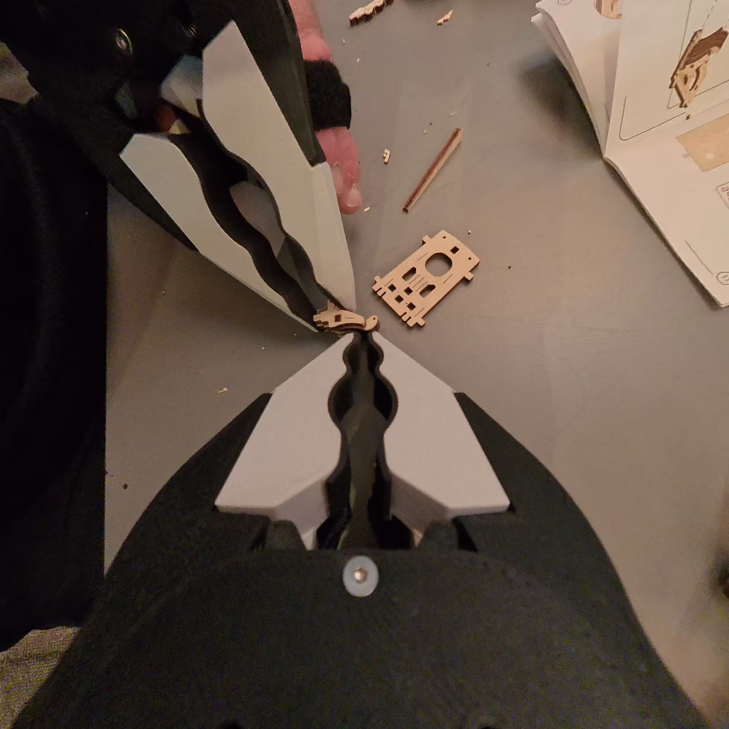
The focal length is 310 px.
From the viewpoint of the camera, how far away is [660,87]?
0.136 m

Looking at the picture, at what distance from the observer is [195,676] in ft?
0.130

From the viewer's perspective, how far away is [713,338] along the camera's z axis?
12.6 cm

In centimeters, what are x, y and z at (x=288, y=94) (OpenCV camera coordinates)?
(-2.4, -8.5, 9.7)

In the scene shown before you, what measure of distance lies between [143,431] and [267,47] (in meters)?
0.184

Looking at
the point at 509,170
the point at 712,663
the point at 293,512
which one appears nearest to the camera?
the point at 293,512

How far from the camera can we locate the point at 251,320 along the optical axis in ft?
0.579

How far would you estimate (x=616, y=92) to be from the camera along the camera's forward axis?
13.5 cm

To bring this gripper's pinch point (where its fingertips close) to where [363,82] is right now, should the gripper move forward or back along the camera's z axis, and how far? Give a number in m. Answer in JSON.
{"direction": "forward", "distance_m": 0.046}

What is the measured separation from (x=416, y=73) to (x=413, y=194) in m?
0.092

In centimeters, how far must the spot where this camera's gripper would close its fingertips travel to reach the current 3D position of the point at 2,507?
22.4

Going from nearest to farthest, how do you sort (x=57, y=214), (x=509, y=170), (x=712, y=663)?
(x=712, y=663)
(x=509, y=170)
(x=57, y=214)

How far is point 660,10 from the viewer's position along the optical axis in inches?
4.70

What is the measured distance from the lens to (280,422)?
8.4 centimetres

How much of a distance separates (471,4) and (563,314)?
0.698ft

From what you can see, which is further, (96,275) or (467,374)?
(96,275)

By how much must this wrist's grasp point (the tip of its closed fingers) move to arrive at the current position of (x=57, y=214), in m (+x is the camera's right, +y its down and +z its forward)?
(-0.188, -0.077, 0.035)

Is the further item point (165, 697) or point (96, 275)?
point (96, 275)

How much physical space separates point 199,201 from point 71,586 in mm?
233

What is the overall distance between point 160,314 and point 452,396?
0.188 metres

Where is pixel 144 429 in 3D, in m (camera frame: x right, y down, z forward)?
(-0.126, 0.037, 0.175)

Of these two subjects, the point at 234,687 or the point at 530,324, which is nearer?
the point at 234,687

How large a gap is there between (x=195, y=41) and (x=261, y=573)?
145 millimetres

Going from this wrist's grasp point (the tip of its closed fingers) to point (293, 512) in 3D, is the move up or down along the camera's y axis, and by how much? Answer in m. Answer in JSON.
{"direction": "down", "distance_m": 0.046}

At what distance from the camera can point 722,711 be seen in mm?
102

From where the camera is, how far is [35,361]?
0.162 m

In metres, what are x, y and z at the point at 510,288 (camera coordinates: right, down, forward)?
(0.071, -0.037, 0.149)
